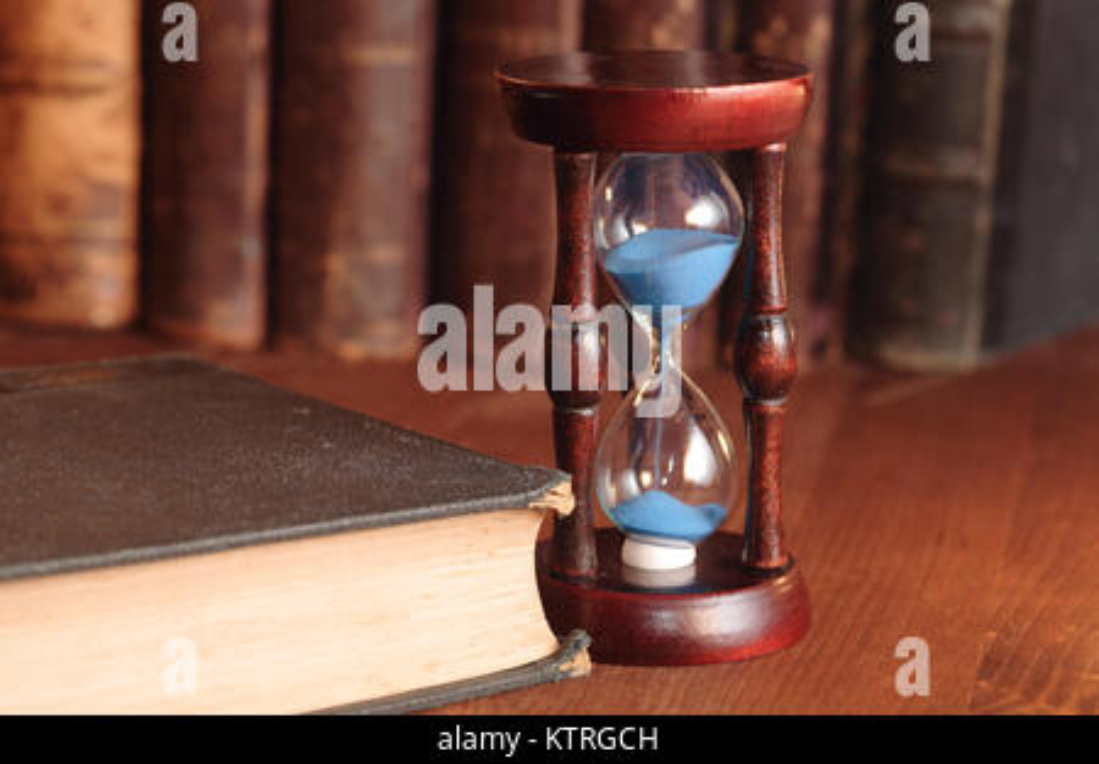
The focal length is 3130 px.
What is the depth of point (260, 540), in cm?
59.1
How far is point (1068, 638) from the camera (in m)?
0.68
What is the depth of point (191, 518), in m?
0.60
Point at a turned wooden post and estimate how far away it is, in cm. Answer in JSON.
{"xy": [765, 364], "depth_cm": 66.3}
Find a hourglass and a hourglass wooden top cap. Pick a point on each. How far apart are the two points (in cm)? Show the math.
Hourglass: at (665, 408), depth: about 68.3 cm
Hourglass wooden top cap: at (655, 101), depth: about 63.7 cm
Gap in the image plane: about 6.3 cm
Depth gap = 68.3 - 63.7 = 4.6 cm
Straight-line distance = sqrt(gap in the image plane^2 + depth gap^2) = sqrt(6.3^2 + 4.6^2) = 7.8 cm
